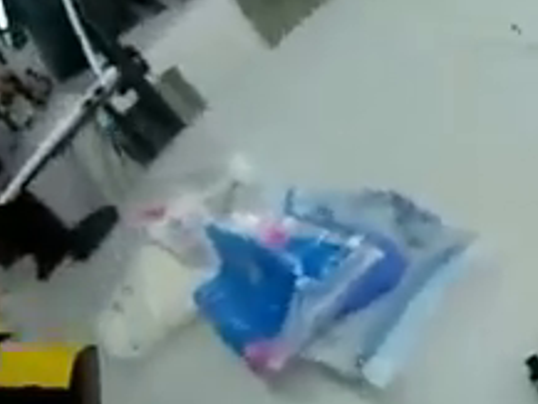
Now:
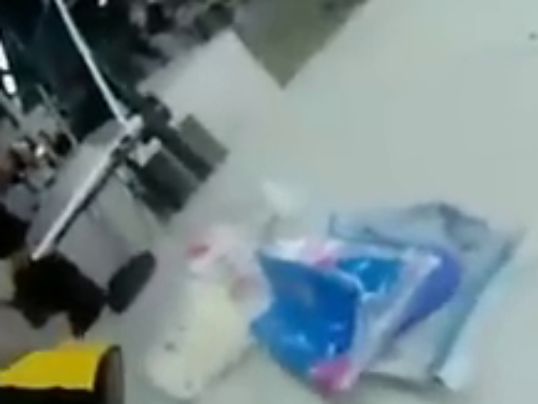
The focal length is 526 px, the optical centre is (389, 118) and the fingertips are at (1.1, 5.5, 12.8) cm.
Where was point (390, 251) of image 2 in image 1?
[338, 236]
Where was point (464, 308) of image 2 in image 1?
[399, 305]
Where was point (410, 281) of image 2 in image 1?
[351, 270]
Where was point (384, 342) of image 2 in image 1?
[318, 329]
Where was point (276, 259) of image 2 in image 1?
[227, 231]
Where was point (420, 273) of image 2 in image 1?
[362, 264]
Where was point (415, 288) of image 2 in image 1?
[354, 278]
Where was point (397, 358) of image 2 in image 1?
[331, 346]
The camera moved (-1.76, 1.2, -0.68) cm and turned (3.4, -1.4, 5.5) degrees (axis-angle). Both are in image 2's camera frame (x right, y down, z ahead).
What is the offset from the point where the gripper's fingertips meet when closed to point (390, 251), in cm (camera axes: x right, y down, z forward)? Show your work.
Match in image 1: (338, 236)
Lens distortion: small
Without the rotation = (338, 236) rotated by (-3.4, 1.4, -5.5) degrees = (363, 273)
Shift in x = 363 - 390 = -27 px
Pixels from centre = 363 - 389 = -26 px
Depth = (focal length × move right - pixels from centre × move ahead) / shift = (526 × (-1.76) - (-26) × (-0.68)) / (-27) = (-925.76 - 17.68) / (-27) = -943.44 / (-27) = 34.9 cm
Right of the camera ≈ 0.1 cm
Down from the camera ≈ 9.1 cm
From the fingertips = (right, down, depth) - fingertips = (0.1, 9.1, 34.9) - (1.1, 5.5, 12.8) = (-1.0, 3.6, 22.1) cm
Between the fingers? no
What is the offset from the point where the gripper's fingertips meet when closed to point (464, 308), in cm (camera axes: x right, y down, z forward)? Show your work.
Match in image 1: (399, 305)
Lens distortion: too large to triangulate
Depth ≈ 27.3 cm
Right of the camera ≈ 4.2 cm
Down from the camera ≈ 10.5 cm
From the fingertips = (right, down, depth) - fingertips = (4.2, 10.5, 27.3) - (1.1, 5.5, 12.8) = (3.1, 5.0, 14.5) cm
Between the fingers? no
